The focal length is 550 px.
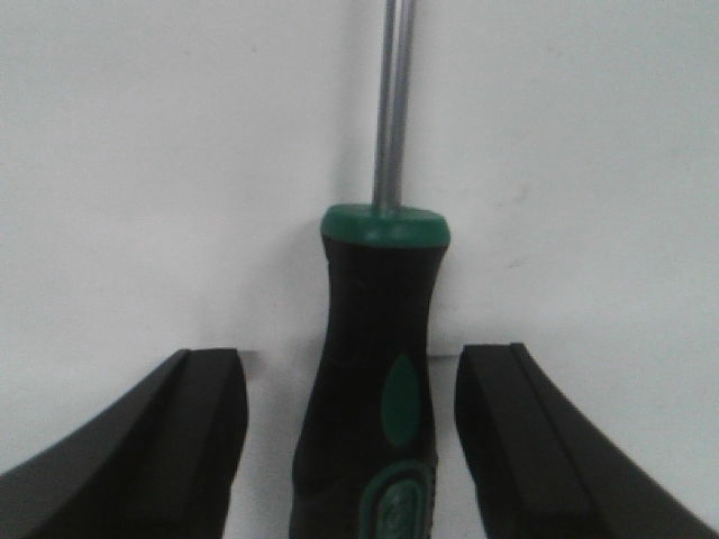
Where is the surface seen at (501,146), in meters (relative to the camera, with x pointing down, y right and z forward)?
(-0.021, 0.032, 0.118)

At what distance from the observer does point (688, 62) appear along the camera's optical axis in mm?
117

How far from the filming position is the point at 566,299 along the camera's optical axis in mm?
125

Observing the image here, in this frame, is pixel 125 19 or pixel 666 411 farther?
pixel 666 411

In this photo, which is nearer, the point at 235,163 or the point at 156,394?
the point at 156,394

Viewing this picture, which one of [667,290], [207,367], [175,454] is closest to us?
[175,454]

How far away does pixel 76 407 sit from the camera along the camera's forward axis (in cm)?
12.3

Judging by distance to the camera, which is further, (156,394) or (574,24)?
(574,24)

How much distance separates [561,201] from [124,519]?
0.101 meters

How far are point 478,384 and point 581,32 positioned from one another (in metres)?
0.074

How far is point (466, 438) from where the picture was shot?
0.338 ft

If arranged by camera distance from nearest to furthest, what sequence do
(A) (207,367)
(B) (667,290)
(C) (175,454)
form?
(C) (175,454)
(A) (207,367)
(B) (667,290)

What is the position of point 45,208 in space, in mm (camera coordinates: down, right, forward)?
(-8, -63, 116)

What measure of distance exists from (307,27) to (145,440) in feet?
0.262

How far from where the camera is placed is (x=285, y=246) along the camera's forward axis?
0.119 m

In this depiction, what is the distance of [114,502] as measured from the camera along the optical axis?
7.1 cm

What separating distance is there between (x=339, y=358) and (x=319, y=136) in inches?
1.78

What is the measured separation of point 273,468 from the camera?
128 millimetres

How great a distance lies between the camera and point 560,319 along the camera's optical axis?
126mm

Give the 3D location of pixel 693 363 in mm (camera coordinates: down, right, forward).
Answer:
(28, 81, 131)

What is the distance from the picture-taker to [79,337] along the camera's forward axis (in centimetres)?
12.1

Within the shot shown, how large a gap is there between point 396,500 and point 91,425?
2.21 inches

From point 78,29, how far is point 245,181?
0.044 meters
